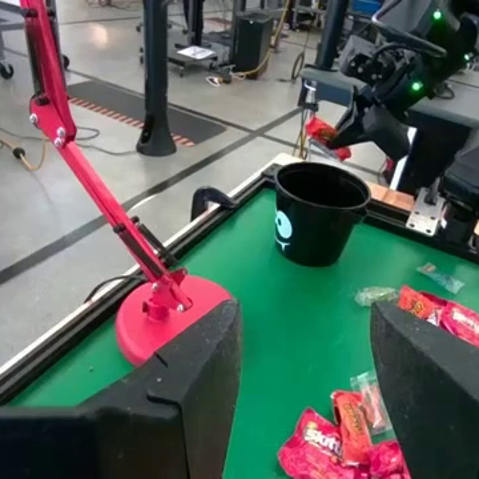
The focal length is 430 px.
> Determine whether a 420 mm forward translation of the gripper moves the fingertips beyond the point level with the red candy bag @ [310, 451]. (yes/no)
yes
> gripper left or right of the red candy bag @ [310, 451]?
left
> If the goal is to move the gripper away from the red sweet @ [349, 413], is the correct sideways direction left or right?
left
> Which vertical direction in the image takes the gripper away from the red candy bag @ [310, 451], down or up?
up
